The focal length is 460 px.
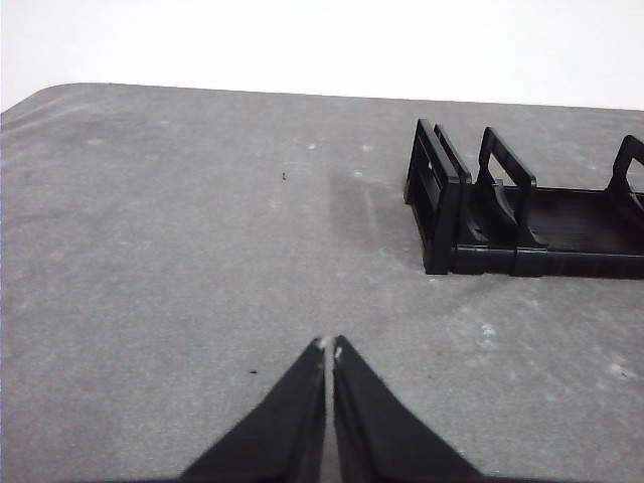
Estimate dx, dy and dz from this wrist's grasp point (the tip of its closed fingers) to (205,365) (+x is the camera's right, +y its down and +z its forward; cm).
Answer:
(-7.1, 4.0, 13.6)

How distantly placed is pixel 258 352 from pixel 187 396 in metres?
0.046

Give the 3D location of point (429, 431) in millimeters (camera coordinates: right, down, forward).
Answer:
(17, 32, 78)

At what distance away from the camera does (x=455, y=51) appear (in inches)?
26.59

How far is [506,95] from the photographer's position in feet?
2.336

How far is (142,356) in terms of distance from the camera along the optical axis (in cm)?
26.2

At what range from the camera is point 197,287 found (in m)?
0.315

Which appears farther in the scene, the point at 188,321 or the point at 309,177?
the point at 309,177

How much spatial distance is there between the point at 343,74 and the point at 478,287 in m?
0.466

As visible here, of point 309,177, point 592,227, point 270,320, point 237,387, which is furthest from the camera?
point 309,177

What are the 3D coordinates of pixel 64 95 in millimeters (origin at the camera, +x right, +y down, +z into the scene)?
(-364, -203, 631)

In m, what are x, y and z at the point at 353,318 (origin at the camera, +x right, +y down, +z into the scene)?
(0.016, 0.050, 0.298)

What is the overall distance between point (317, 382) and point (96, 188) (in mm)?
394

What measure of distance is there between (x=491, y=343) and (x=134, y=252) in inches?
10.24

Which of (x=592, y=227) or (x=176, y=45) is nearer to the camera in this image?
(x=592, y=227)

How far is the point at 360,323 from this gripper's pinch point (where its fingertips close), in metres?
0.174

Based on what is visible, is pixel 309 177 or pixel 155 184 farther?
pixel 309 177

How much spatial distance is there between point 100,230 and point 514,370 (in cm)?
31.7

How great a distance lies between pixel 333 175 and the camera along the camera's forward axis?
1.552 ft

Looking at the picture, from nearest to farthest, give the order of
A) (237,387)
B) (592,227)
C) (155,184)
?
(237,387), (592,227), (155,184)

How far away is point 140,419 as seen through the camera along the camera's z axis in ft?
0.753

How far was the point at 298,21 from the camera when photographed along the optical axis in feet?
2.129

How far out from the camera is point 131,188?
424mm

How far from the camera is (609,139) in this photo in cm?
60.7

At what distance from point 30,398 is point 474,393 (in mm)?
235

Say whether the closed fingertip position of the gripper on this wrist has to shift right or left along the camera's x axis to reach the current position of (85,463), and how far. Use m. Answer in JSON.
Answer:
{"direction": "left", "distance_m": 0.113}

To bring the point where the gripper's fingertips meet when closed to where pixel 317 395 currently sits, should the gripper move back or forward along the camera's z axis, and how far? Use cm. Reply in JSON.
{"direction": "back", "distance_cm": 2.6}
